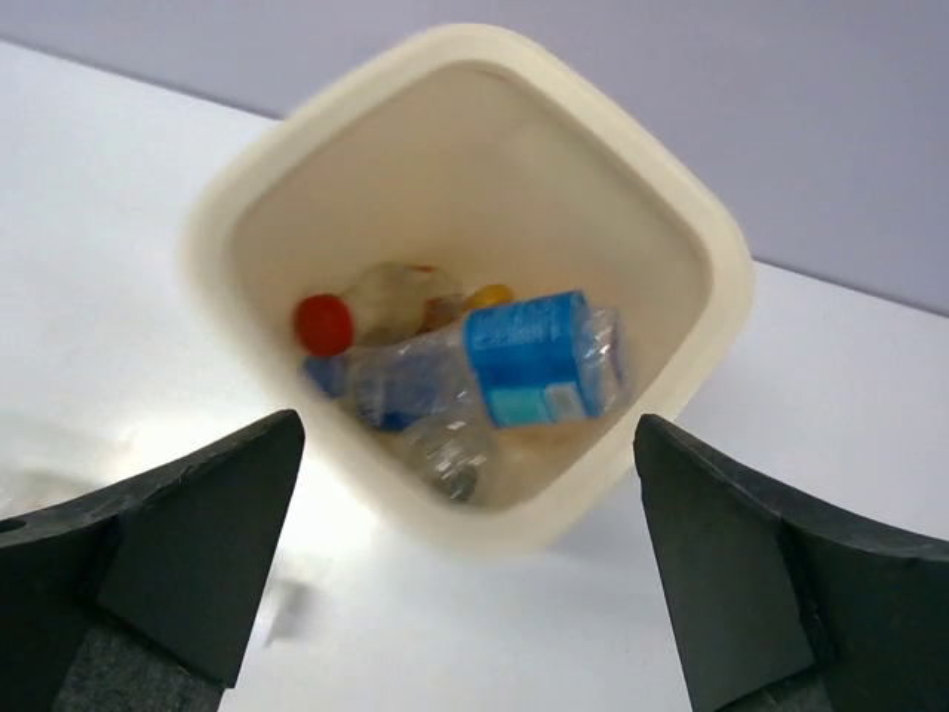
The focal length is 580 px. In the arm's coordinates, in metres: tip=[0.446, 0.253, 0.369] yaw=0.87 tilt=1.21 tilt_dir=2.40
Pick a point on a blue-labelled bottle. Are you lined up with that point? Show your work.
Blue-labelled bottle: at (504, 378)
Where the gripper would land if it went straight down: (440, 513)
Offset right in the picture ≈ 0.029 m
Offset up in the picture ≈ 0.059 m
Picture right, in the arm's axes = (cos(yaw), sin(yaw)) = (cos(0.87), sin(0.87)) = (0.645, 0.764)
Picture up, in the arm's axes = (-sin(yaw), cos(yaw)) = (-0.764, 0.645)
Move = offset right × picture right + offset up × picture up = 0.029 × (0.645, 0.764) + 0.059 × (-0.764, 0.645) = (-0.026, 0.060) m
Goal = tip + move = (0.446, 0.253) + (-0.026, 0.060) = (0.420, 0.313) m
Distance to move = √((-0.026)² + 0.060²) = 0.065 m
Lined up (within 0.02 m)? 0.065 ≥ 0.02, so no
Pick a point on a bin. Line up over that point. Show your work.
Bin: at (475, 45)
Where the gripper would land if it went straight down: (440, 513)
Offset right in the picture ≈ 0.005 m
Offset up in the picture ≈ 0.190 m
Picture right, in the arm's axes = (cos(yaw), sin(yaw)) = (cos(0.87), sin(0.87)) = (0.645, 0.764)
Picture up, in the arm's axes = (-sin(yaw), cos(yaw)) = (-0.764, 0.645)
Move = offset right × picture right + offset up × picture up = 0.005 × (0.645, 0.764) + 0.190 × (-0.764, 0.645) = (-0.142, 0.126) m
Goal = tip + move = (0.446, 0.253) + (-0.142, 0.126) = (0.304, 0.379) m
Distance to move = √((-0.142)² + 0.126²) = 0.190 m
Already lined up (within 0.02 m)? 0.190 ≥ 0.02, so no
